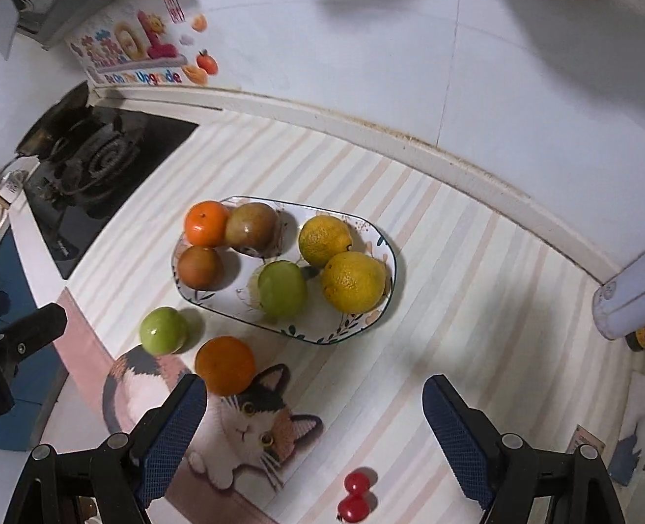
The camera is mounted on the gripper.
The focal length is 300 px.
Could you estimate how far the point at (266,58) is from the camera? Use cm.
39.7
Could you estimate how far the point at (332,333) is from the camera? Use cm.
30.2
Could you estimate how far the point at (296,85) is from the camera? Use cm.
42.3
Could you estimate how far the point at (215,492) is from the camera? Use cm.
24.8
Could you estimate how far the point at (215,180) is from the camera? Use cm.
45.3
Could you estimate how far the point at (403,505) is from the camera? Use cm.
22.7
